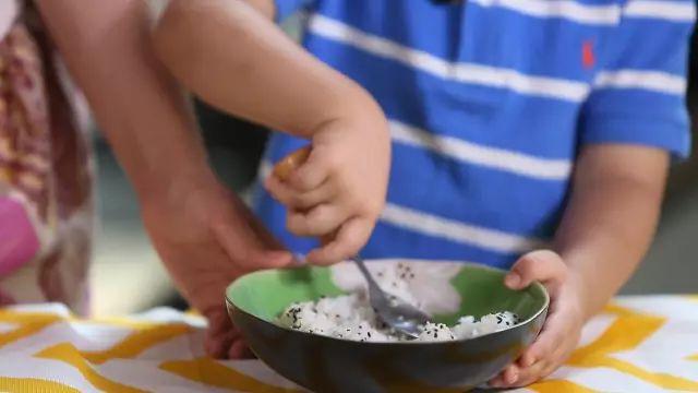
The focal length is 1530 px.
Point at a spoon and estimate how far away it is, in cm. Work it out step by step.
Position in the image: (377, 297)
Edge pixels: (286, 157), (414, 336)
Apparent size = √((414 − 286)² + (336 − 157)²) = 220 px
True size ≈ 12.3 cm
Depth = focal length × true size / apparent size = 1530 × 12.3 / 220 = 85.5 cm
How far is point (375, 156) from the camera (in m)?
0.824
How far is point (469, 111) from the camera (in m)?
1.101
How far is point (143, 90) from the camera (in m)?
0.936
